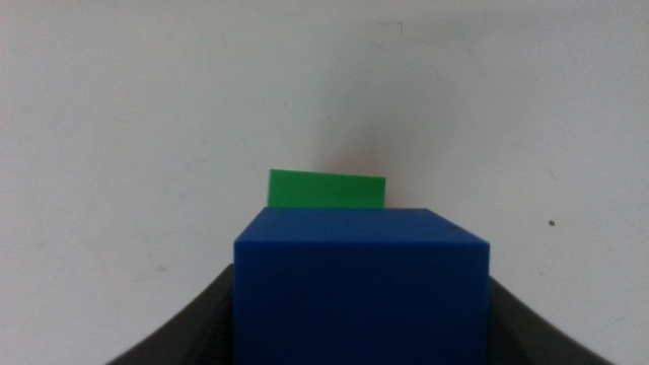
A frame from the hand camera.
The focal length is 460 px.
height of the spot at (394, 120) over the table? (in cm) 0.0 centimeters
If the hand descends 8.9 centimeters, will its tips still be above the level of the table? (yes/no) Yes
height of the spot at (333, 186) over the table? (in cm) 9.1 centimeters
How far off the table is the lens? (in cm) 28.6 centimeters
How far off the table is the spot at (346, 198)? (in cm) 9.2 centimeters
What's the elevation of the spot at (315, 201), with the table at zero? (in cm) 9.3 centimeters
